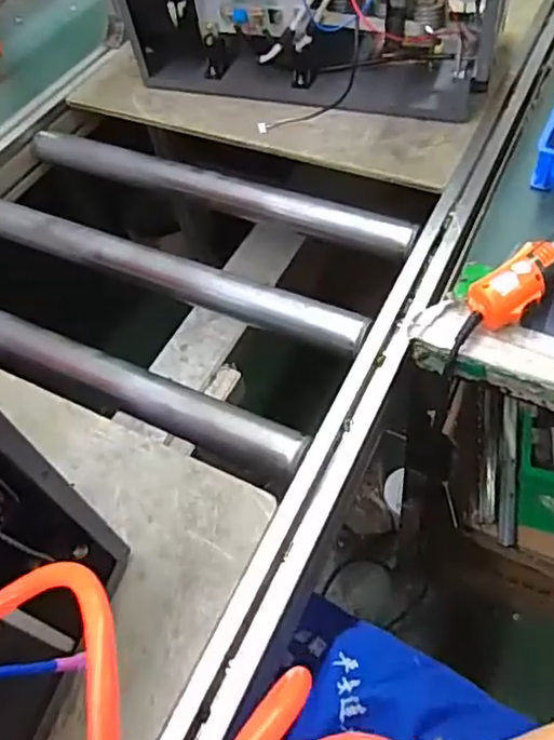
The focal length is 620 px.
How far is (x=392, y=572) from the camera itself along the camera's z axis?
1.19 m

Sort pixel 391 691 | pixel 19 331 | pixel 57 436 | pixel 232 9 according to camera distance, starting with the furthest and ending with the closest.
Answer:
pixel 232 9, pixel 19 331, pixel 57 436, pixel 391 691

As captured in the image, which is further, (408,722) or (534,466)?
(534,466)

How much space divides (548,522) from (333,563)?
46.0 cm

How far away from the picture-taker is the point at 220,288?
2.287 feet

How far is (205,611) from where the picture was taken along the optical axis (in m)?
0.49

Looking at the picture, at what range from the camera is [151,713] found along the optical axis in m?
0.46

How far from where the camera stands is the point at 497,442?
2.994ft

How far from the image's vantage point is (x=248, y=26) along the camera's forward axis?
0.80m

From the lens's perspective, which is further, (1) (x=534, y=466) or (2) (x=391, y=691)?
(1) (x=534, y=466)

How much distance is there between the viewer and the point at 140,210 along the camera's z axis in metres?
1.56

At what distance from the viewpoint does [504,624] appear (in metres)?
1.13

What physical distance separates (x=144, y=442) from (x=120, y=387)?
0.09 meters

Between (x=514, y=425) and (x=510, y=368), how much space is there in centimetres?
40.9

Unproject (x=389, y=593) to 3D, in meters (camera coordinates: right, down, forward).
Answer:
(0.208, 0.406, 1.181)

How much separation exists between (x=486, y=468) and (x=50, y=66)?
968mm

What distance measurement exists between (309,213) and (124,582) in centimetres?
46.1

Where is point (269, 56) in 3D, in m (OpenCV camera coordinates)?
(-0.011, -0.435, 0.818)

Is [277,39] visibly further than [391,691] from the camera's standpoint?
Yes

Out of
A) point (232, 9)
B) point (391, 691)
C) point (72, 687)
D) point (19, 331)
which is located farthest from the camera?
point (232, 9)

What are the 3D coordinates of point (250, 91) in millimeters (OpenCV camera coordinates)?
(-41, -418, 891)

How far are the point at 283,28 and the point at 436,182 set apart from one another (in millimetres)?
309

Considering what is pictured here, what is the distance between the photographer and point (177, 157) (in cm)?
119.2
